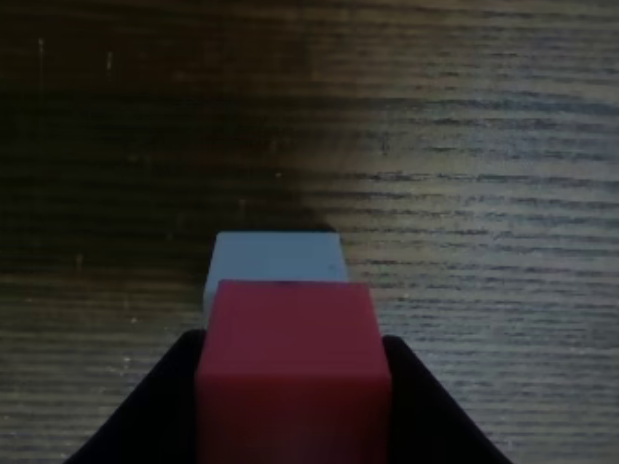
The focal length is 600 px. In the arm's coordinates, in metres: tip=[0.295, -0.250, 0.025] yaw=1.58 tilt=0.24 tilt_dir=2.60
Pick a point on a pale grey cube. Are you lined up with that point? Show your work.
Pale grey cube: pixel (278, 259)
Where the gripper would land: (285, 371)
Error right in the image ~ -0.001 m
Error up in the image ~ 0.009 m
Image right, in the arm's axes = (cos(yaw), sin(yaw)) = (cos(1.58), sin(1.58)) = (-0.009, 1.000)
Image up, in the arm's axes = (-sin(yaw), cos(yaw)) = (-1.000, -0.009)
Move = error right * image right + error up * image up = -0.001 * (-0.009, 1.000) + 0.009 * (-1.000, -0.009) = (-0.009, -0.001) m
Goal = tip + move = (0.295, -0.250) + (-0.009, -0.001) = (0.286, -0.251) m
Distance to move = sqrt((-0.009)**2 + (-0.001)**2) = 0.009 m
Lined up (within 0.02 m)? 0.009 < 0.02, so yes
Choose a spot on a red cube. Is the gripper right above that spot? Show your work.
Red cube: pixel (289, 389)
Where the gripper would land: (285, 371)
Error right in the image ~ -0.001 m
Error up in the image ~ 0.011 m, ignoring height (the point only appears below the landing spot because of the viewpoint)
Image right, in the arm's axes = (cos(yaw), sin(yaw)) = (cos(1.58), sin(1.58)) = (-0.009, 1.000)
Image up, in the arm's axes = (-sin(yaw), cos(yaw)) = (-1.000, -0.009)
Move = error right * image right + error up * image up = -0.001 * (-0.009, 1.000) + 0.011 * (-1.000, -0.009) = (-0.011, -0.001) m
Goal = tip + move = (0.295, -0.250) + (-0.011, -0.001) = (0.284, -0.251) m
Distance to move = sqrt((-0.011)**2 + (-0.001)**2) = 0.011 m
Lined up (within 0.02 m)? 0.011 < 0.02, so yes
